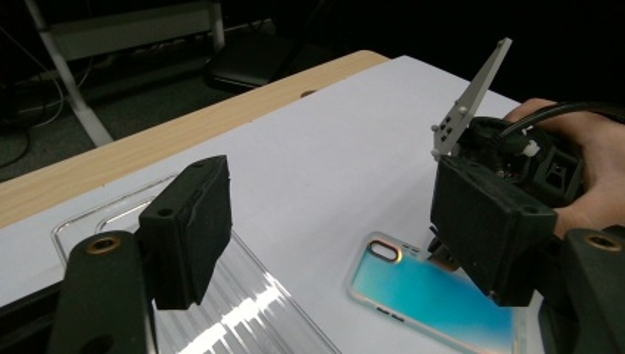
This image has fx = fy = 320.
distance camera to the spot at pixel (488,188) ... 8.2cm
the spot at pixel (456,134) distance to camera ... 22.7cm
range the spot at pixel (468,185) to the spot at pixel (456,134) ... 15.6cm
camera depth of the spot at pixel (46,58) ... 149.7cm
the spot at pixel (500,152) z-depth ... 21.8cm
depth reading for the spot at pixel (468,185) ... 8.7cm
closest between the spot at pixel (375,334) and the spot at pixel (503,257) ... the spot at pixel (503,257)
